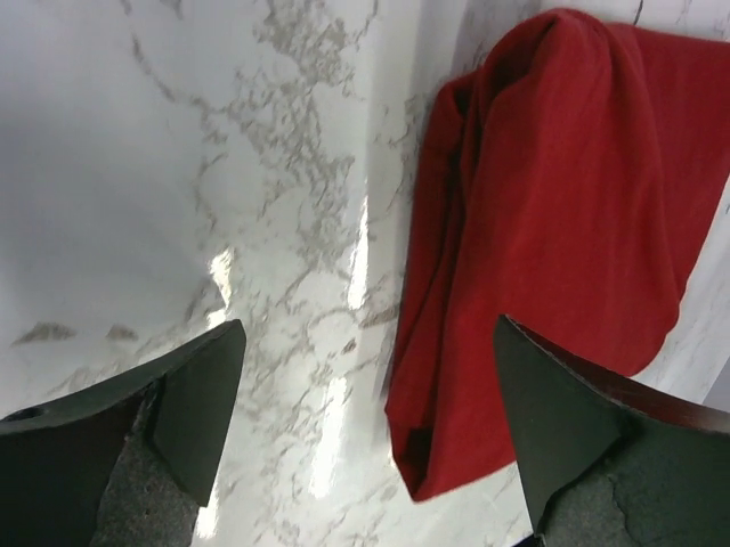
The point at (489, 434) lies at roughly 9 in from the camera.
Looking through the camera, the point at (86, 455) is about 3 in away.
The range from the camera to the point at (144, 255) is 5 in.
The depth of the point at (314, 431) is 8 in.
